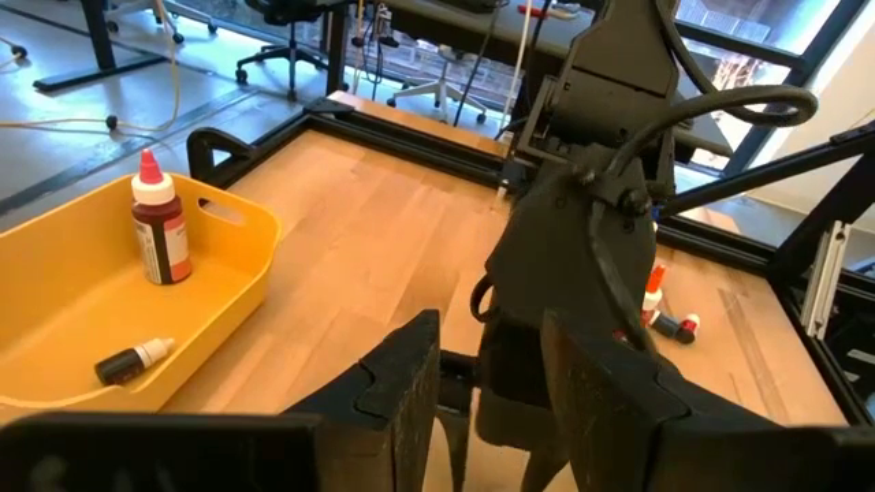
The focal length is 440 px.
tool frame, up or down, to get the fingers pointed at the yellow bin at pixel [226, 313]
down
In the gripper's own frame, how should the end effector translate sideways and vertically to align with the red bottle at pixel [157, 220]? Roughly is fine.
0.24 meters left, 0.04 meters down
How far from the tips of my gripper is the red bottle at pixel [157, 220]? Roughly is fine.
roughly 0.34 meters
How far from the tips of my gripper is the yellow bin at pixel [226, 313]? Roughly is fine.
roughly 0.27 meters
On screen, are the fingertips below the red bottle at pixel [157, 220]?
yes
